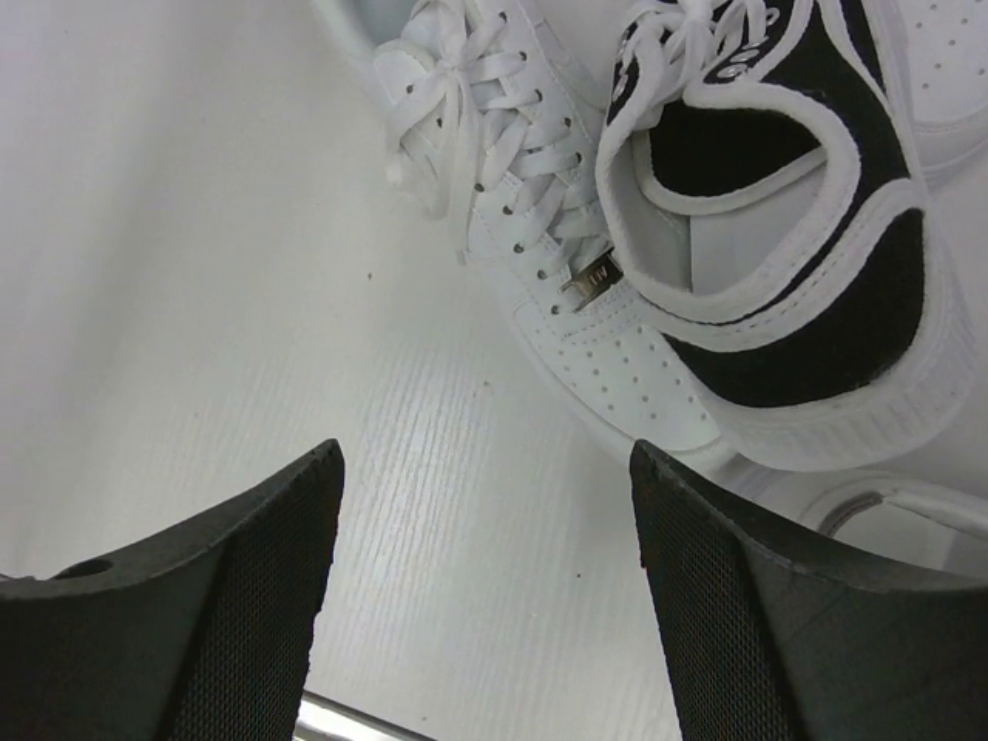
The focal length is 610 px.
Q1. Should someone behind the camera, looking the same way, grab the black-and-white sneaker at (x=766, y=199) with their right or left hand to avoid reaching across their body?
A1. Right.

Q2. Sliding the black-and-white sneaker at (x=766, y=199) away from the white sneaker at (x=482, y=99)? Push it right or left, as the camera sees it?
A2. Right.

